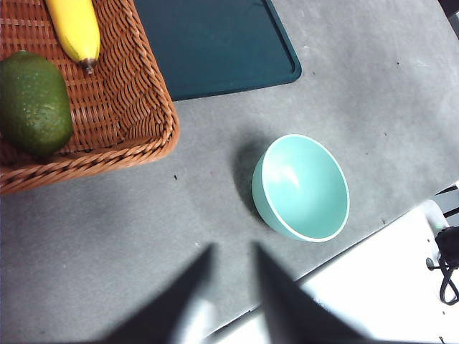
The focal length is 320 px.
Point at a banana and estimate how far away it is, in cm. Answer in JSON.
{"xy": [76, 28], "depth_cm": 28.6}
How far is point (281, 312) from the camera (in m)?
0.075
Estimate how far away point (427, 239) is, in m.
0.517
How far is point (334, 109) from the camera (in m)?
0.509
